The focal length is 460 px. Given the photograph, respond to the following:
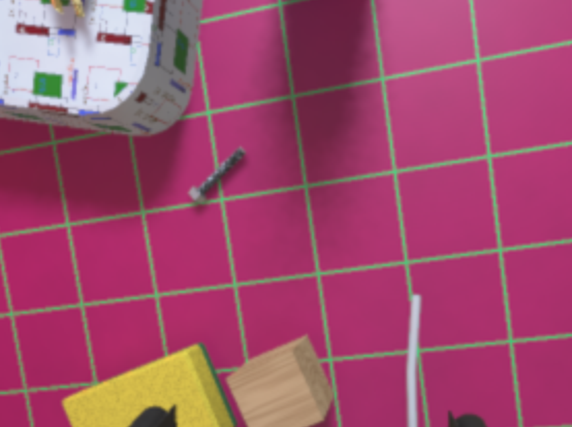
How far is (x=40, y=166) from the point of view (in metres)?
0.337

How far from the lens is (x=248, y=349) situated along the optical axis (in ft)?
0.964

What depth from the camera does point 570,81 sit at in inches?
10.09

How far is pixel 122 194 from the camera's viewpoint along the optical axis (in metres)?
0.321

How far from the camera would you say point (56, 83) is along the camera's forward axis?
0.333 meters

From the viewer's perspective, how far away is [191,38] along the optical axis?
304 millimetres
